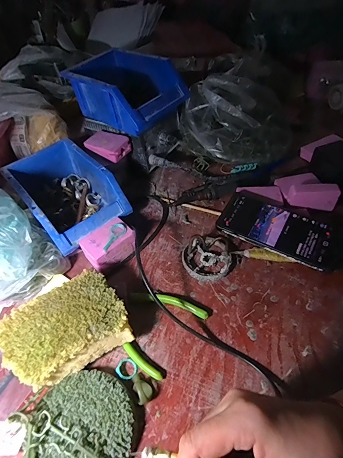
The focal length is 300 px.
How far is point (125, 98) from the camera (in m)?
0.461
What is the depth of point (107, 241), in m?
0.411
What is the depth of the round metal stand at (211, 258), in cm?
42.0
